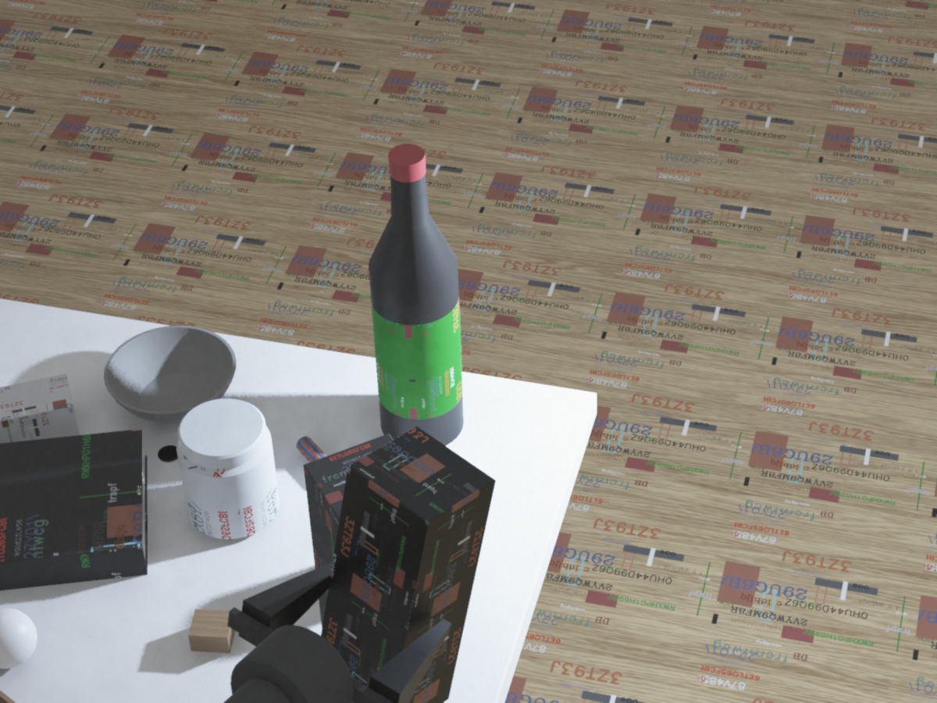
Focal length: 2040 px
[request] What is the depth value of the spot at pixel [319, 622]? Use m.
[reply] approx. 1.69 m
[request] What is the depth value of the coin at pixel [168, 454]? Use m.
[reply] approx. 1.84 m
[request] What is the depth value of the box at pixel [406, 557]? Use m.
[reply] approx. 1.25 m
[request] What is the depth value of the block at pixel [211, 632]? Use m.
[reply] approx. 1.65 m
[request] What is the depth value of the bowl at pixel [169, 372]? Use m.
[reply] approx. 1.91 m
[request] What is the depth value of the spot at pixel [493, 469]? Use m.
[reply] approx. 1.81 m
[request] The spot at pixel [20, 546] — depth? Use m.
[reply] approx. 1.71 m
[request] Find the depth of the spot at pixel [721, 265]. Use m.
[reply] approx. 3.09 m
